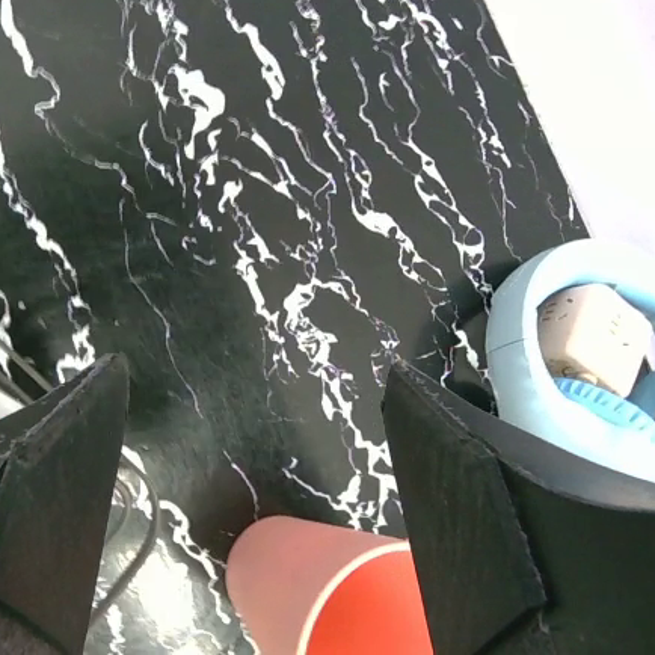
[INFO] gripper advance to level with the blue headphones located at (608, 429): 7.5 cm
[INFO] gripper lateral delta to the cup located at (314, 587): 2.3 cm right
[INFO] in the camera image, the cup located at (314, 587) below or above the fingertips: below
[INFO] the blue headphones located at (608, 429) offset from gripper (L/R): 20.0 cm right
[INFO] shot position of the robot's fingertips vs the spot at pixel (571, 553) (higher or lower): higher
